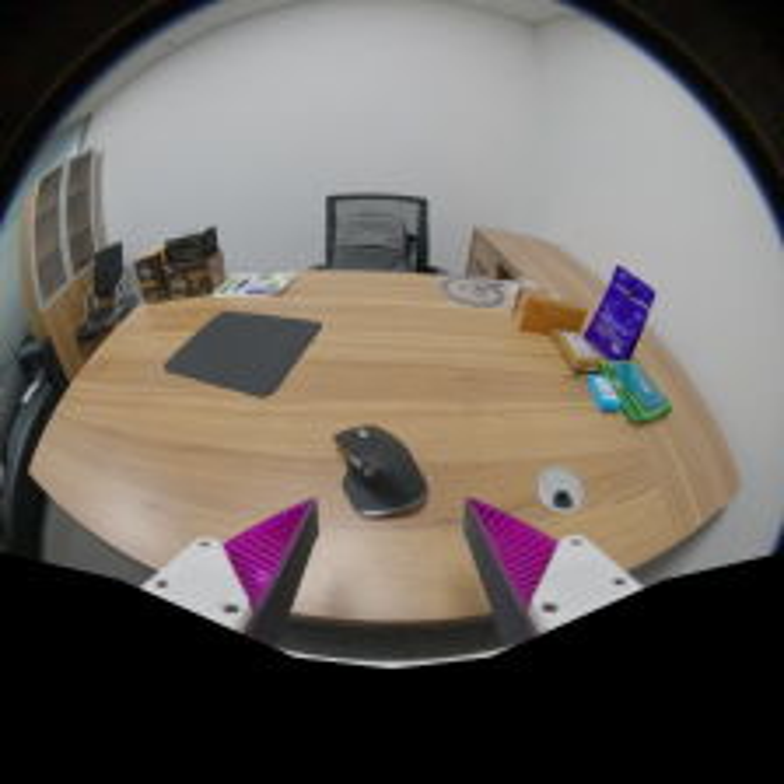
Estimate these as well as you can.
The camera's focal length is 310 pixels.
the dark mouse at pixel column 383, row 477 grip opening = 3.0 in
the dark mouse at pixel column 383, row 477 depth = 11.6 in
